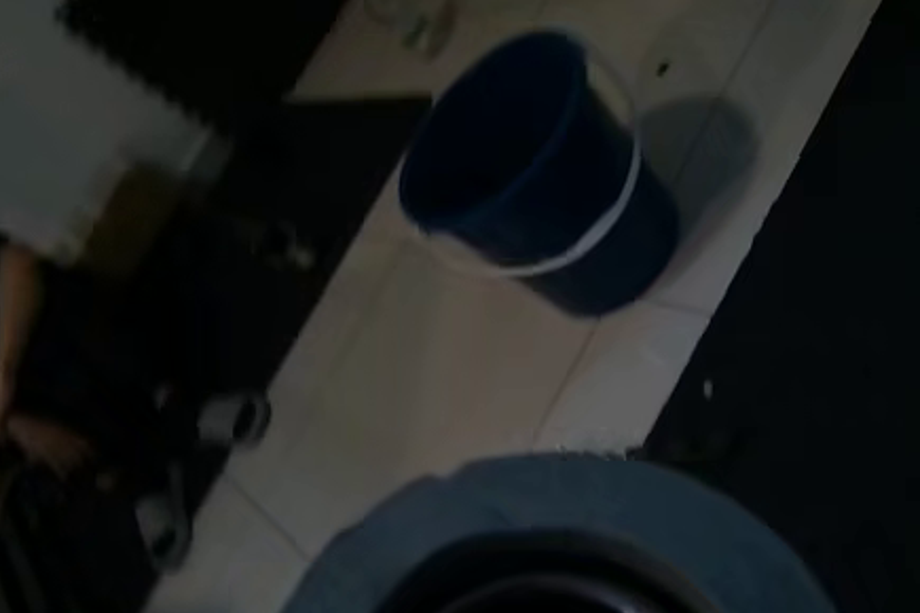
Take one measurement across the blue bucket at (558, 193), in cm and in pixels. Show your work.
True size ≈ 32.5 cm
Edge pixels: (452, 87), (649, 284)
Size in the image = √((649 - 452)² + (284 - 87)²) = 279 px
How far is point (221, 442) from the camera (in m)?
1.45
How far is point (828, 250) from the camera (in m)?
0.84
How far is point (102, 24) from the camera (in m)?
1.80
